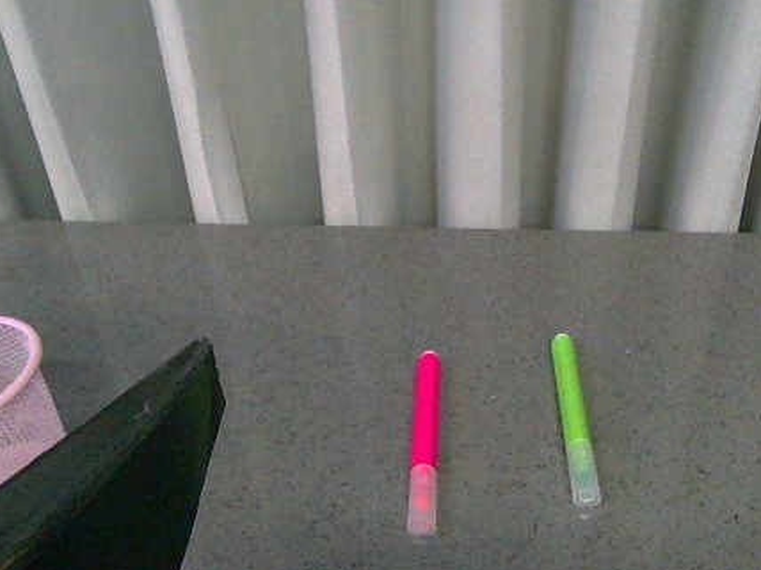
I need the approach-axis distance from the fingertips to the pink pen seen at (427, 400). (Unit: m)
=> 0.249 m from the fingertips.
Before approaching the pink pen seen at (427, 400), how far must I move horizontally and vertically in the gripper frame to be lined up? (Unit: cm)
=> Move 1.8 cm to the left and 26.0 cm down.
